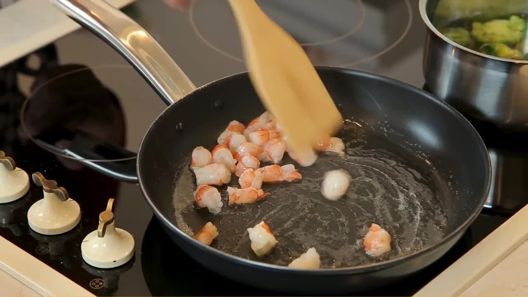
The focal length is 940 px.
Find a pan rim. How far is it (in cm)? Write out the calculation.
Location: (339, 269)
Endpoints: (152, 208), (489, 171)
Span in the image = √((489 - 152)² + (208 - 171)²) = 339 px
Physical span ≈ 25.5 cm
Depth = focal length × physical span / span in the image = 940 × 25.5 / 339 = 70.7 cm
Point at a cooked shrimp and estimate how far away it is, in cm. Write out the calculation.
Location: (280, 173)
Endpoints: (256, 170), (301, 175)
Span in the image = √((301 - 256)² + (175 - 170)²) = 45 px
Physical span ≈ 4.0 cm
Depth = focal length × physical span / span in the image = 940 × 4.0 / 45 = 83.6 cm
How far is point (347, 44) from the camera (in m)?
1.016
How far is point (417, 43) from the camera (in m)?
1.012
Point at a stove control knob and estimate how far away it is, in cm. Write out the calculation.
Location: (107, 243)
Endpoints: (104, 268), (113, 199)
Span in the image = √((113 - 104)² + (268 - 199)²) = 70 px
Physical span ≈ 5.5 cm
Depth = focal length × physical span / span in the image = 940 × 5.5 / 70 = 73.9 cm
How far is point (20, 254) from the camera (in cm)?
74.2
